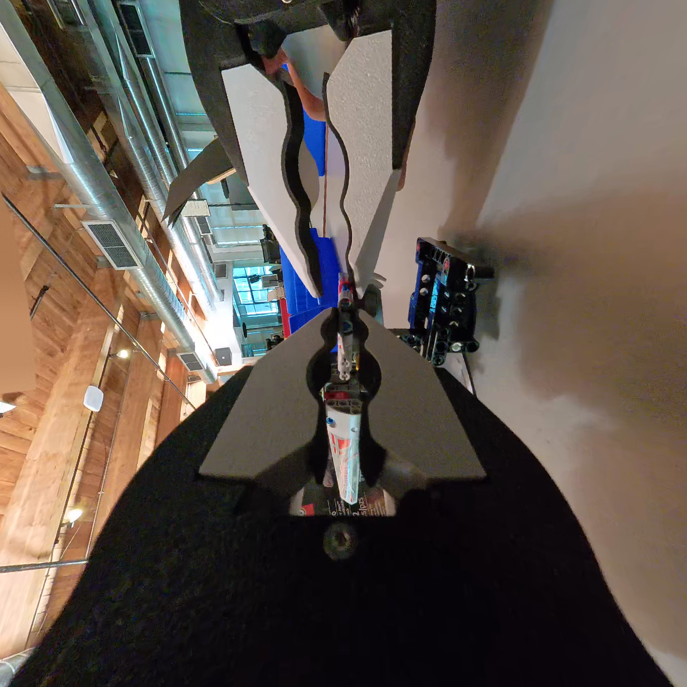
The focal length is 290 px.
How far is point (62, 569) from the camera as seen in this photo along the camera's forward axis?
3093mm

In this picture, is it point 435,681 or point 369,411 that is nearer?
point 435,681

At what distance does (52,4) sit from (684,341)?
20.446 feet

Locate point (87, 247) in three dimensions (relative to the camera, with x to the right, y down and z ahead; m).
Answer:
(-3.710, -1.385, 4.170)

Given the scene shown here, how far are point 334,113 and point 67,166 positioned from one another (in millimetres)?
4245

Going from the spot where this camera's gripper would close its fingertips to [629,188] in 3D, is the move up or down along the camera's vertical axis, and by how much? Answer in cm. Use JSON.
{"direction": "up", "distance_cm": 3.2}

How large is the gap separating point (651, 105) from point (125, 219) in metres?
4.655

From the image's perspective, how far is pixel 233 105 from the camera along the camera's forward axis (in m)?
0.118

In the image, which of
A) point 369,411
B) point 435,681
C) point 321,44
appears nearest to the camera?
point 435,681

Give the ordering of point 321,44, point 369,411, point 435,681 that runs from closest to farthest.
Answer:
1. point 435,681
2. point 369,411
3. point 321,44

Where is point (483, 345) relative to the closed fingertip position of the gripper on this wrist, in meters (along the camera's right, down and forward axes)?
(0.078, 0.016, 0.007)

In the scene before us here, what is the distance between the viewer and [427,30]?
0.094 meters

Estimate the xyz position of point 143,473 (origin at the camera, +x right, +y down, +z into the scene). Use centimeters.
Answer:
(-4.5, 2.9, 6.5)

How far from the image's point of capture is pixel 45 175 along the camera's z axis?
3.331 m

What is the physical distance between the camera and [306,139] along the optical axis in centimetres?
51.1

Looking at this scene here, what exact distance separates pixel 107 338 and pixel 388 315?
4.594 m

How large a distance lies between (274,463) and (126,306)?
240.35 inches

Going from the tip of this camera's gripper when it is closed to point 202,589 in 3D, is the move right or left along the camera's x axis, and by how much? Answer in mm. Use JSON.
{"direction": "left", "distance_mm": 22}

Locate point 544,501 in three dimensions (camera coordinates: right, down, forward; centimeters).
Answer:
(4.2, 3.3, 6.0)

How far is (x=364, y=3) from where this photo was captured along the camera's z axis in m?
0.094

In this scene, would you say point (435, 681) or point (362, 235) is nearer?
point (435, 681)

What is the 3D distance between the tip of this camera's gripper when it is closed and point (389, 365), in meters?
0.061

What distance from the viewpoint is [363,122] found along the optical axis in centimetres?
11.1

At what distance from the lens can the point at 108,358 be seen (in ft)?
13.981

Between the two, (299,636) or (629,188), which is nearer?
(299,636)

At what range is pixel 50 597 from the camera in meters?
2.909

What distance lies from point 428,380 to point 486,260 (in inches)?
3.67
